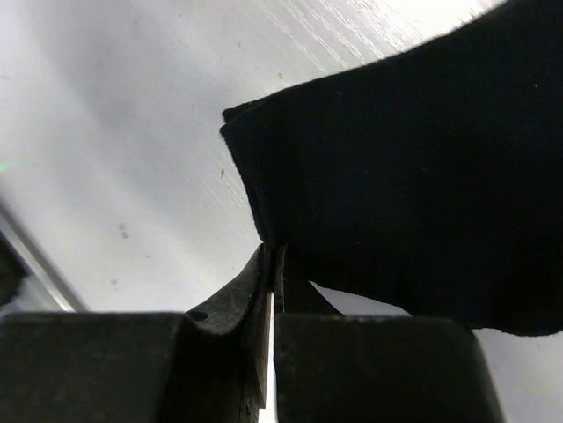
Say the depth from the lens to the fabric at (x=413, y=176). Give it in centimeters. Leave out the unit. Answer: 11.7
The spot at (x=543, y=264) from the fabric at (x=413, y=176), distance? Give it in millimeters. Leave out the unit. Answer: 48
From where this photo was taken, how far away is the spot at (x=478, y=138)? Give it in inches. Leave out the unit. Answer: 4.1
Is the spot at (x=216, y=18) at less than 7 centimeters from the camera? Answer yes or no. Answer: no
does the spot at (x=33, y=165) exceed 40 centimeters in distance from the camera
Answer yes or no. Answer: no
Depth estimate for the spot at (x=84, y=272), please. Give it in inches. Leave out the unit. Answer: 9.1
